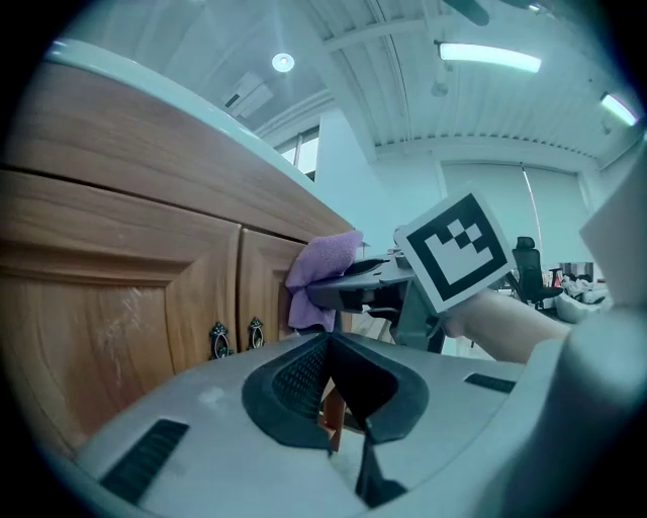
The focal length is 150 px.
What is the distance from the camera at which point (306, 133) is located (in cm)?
380.5

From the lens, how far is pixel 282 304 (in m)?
0.162

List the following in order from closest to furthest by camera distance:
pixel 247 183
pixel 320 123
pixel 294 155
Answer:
pixel 247 183 < pixel 320 123 < pixel 294 155

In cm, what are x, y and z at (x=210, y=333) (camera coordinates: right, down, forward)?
(-8.5, 5.5, 8.9)

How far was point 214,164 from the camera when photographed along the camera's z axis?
3.59 inches

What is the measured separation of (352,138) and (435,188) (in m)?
1.996

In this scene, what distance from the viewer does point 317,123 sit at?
3.599 metres

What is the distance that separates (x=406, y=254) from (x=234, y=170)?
0.486 ft

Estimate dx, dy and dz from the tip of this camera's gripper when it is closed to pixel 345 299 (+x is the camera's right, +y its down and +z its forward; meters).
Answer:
(0.009, -0.013, 0.032)

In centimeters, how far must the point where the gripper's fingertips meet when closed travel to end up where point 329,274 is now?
6.9

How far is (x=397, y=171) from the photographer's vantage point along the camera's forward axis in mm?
2271

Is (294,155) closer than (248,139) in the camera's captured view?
No

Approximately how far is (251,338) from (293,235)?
0.117m

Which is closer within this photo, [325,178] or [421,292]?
[421,292]

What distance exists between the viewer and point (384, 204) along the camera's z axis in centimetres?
235.2

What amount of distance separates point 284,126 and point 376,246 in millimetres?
4477

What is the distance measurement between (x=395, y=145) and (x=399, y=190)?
0.967m

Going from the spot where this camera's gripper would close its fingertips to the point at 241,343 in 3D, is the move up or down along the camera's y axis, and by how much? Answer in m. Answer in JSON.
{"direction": "down", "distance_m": 0.019}

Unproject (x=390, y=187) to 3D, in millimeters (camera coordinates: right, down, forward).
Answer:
(1064, -1187, 2321)

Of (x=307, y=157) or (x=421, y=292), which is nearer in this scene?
(x=421, y=292)

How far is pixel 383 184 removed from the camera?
7.796ft

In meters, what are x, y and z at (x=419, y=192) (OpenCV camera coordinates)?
(1.453, -1.041, 2.099)

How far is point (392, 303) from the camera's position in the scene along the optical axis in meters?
0.123

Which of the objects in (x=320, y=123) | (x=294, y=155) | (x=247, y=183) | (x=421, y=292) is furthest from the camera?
(x=294, y=155)

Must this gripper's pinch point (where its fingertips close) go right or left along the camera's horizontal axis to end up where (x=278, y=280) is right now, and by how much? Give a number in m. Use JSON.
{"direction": "left", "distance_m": 0.059}

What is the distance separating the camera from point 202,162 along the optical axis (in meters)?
0.082

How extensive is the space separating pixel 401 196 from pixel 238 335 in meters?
2.690
